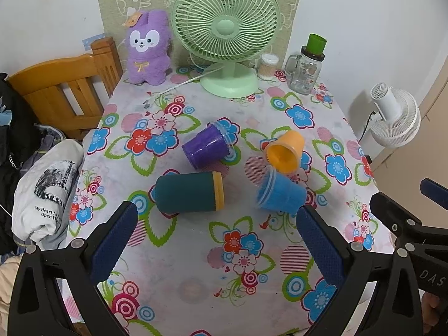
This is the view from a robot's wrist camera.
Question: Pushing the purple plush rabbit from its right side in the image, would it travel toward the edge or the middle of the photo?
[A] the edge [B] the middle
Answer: [A] the edge

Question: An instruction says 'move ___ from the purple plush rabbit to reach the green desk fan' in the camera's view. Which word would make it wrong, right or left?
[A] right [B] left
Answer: [B] left

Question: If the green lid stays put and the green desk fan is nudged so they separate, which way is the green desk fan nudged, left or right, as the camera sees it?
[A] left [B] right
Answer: [A] left

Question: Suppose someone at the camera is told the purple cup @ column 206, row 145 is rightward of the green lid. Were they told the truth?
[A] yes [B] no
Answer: [B] no

